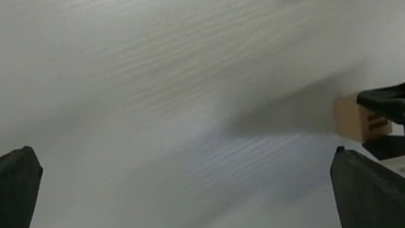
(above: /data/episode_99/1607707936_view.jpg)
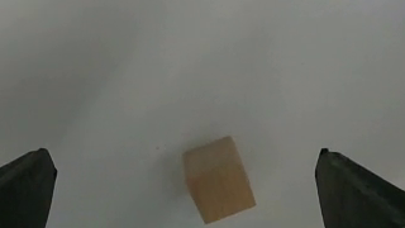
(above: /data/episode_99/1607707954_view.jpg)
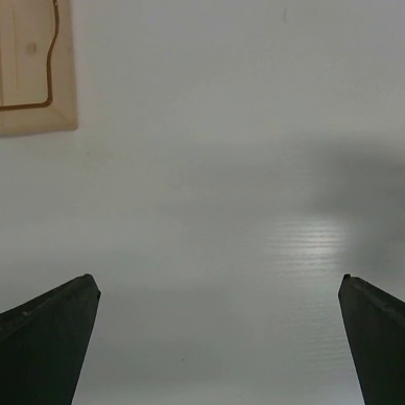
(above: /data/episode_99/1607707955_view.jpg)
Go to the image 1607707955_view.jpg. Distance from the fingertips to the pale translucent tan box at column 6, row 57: 33.2 centimeters.
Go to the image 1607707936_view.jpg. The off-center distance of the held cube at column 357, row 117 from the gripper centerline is 12.2 centimeters to the right.
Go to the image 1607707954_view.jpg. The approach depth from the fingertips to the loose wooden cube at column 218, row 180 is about 4.9 centimeters.
